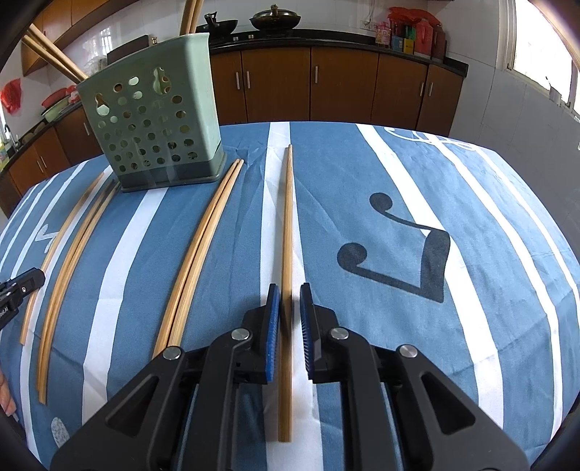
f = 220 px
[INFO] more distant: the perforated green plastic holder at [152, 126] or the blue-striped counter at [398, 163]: blue-striped counter
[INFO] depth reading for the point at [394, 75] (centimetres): 101
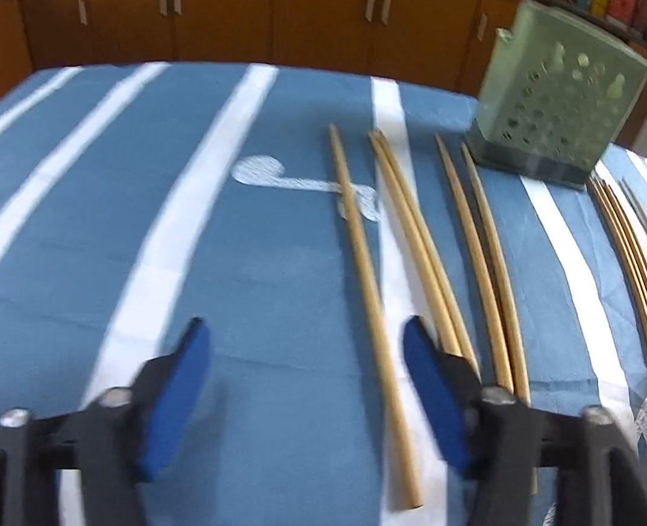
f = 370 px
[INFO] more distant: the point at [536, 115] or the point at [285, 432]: point at [536, 115]
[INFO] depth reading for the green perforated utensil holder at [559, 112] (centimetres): 23
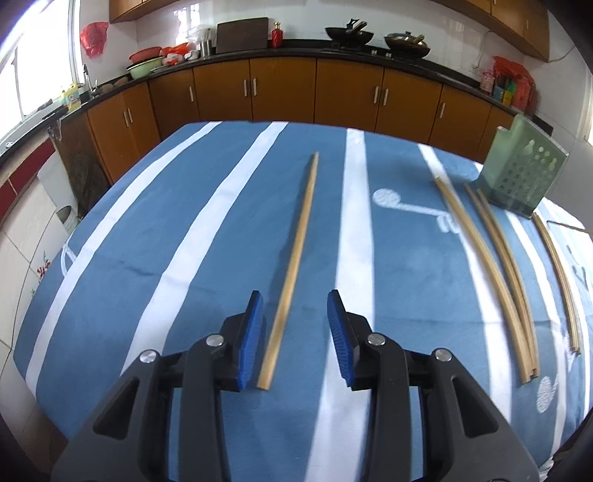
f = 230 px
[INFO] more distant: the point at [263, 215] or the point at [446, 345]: point at [263, 215]
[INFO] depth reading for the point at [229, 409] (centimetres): 10
